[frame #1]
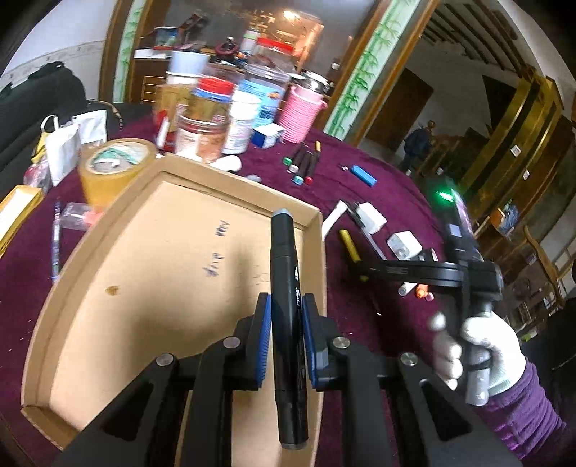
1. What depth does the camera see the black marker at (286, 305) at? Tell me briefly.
I'd say 110 millimeters.
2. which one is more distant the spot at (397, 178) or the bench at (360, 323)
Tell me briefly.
That's the spot at (397, 178).
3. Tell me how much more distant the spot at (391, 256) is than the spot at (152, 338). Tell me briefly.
207 millimeters.
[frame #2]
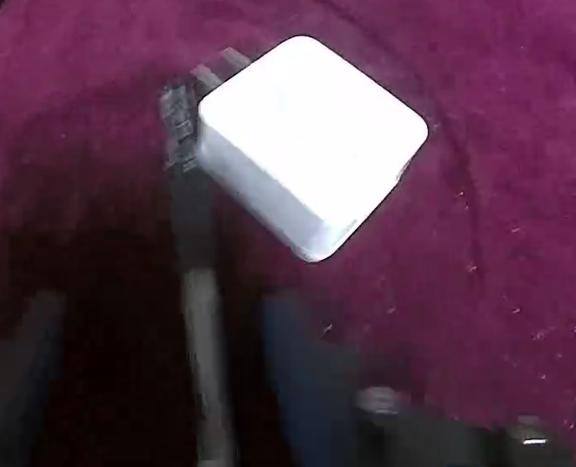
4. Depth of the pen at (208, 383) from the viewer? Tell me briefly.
116 millimeters.
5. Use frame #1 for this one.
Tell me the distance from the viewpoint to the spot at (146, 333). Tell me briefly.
Roughly 137 millimeters from the viewpoint.
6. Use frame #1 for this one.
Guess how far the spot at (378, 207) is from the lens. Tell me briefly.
Approximately 455 millimeters.
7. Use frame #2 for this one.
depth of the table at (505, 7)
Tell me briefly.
213 millimeters, roughly.
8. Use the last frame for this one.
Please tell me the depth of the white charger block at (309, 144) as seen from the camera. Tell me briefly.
130 millimeters or so.
